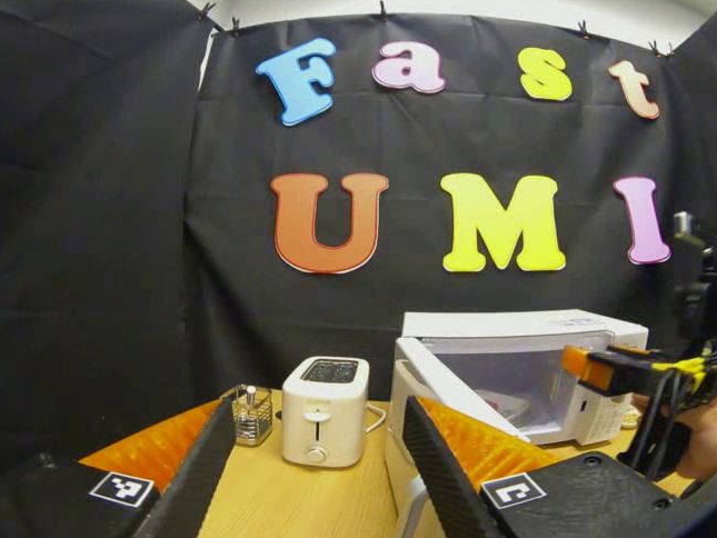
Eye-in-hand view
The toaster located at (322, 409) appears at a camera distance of 44 centimetres.
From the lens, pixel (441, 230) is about 86 centimetres away.
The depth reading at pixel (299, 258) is 85 centimetres.
